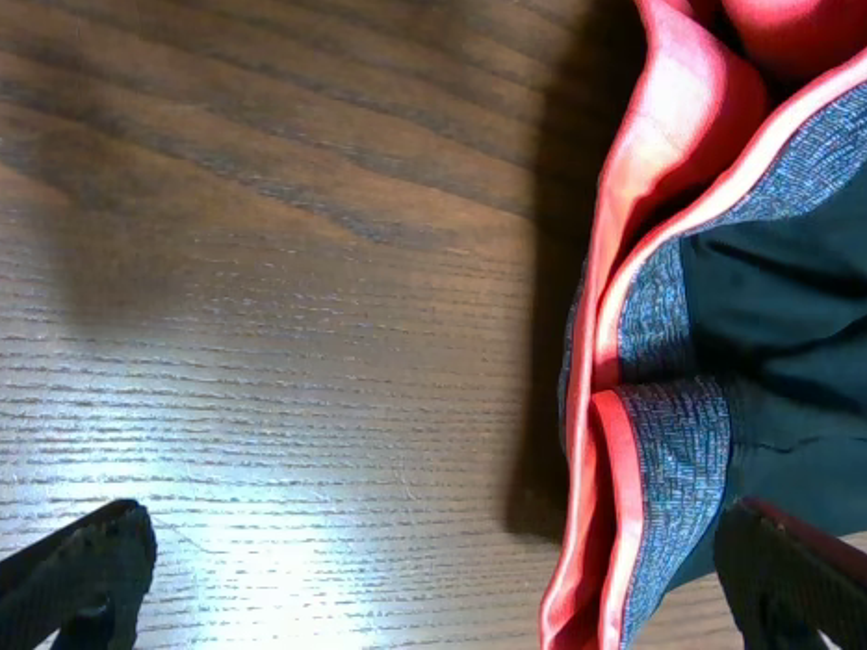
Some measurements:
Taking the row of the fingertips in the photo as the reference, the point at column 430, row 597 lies below it.
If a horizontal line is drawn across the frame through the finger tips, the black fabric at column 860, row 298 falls above it.
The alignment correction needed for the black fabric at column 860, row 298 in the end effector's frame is 16.4 centimetres to the right and 2.3 centimetres down.
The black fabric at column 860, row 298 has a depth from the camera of 23.2 centimetres.
